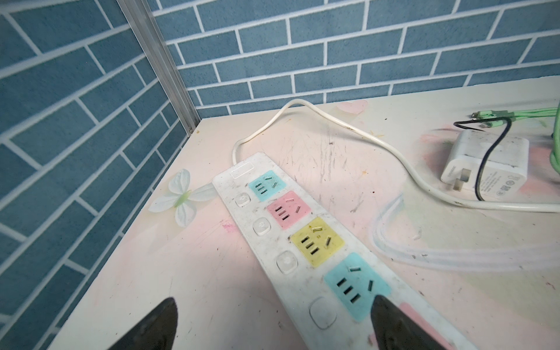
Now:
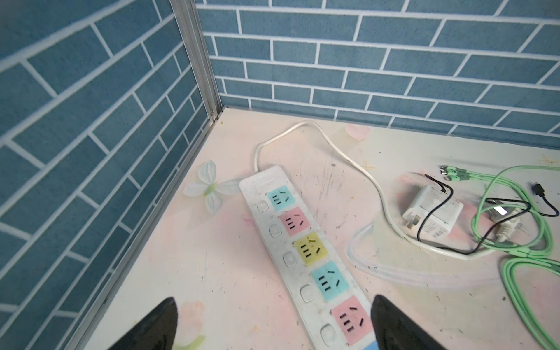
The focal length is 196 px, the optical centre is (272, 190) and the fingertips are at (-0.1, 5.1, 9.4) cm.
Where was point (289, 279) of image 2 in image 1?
[289, 294]
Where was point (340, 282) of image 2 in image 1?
[374, 284]
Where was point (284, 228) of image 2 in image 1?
[275, 221]
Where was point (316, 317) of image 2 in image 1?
out of view
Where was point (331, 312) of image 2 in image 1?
[370, 340]
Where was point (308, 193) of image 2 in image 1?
[305, 179]
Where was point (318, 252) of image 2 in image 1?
[328, 243]
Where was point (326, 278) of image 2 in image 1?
[349, 280]
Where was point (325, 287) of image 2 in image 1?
[351, 297]
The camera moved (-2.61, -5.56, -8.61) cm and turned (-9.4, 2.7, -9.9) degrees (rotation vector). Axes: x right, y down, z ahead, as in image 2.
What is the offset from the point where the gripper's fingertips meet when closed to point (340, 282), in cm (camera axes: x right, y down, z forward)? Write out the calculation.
In image 1: (374, 284)
Lens distortion: small, but non-square pixels can throw off triangulation
Depth by eye ≈ 24.6 cm
Right of the camera ≈ 8.5 cm
Down from the camera ≈ 10.7 cm
From the fingertips = (right, down, depth) − fingertips = (8.5, 10.7, 24.6) − (-0.1, 5.1, 9.4) = (8.6, 5.6, 15.2) cm
Between the fingers? no
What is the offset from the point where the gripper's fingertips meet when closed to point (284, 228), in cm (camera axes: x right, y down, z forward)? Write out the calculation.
In image 1: (275, 221)
Lens distortion: small
Corrected for the turn = (275, 221) rotated by (9.4, -2.7, 9.9) degrees = (263, 188)
Shift in y = 188 − 228 = -40 px
Pixels from centre = 188 − 190 = -2 px
Depth = (focal length × move down − pixels from centre × move ahead) ÷ shift = (196 × (-5.56) − (-2) × (-8.61)) ÷ (-40) = (-1089.76 − 17.22) ÷ (-40) = -1106.98 ÷ (-40) = 27.7 cm
Right of the camera ≈ 1.7 cm
Down from the camera ≈ 5.0 cm
From the fingertips = (right, down, depth) − fingertips = (1.7, 5.0, 27.7) − (-0.1, 5.1, 9.4) = (1.8, -0.1, 18.3) cm
Between the fingers? no
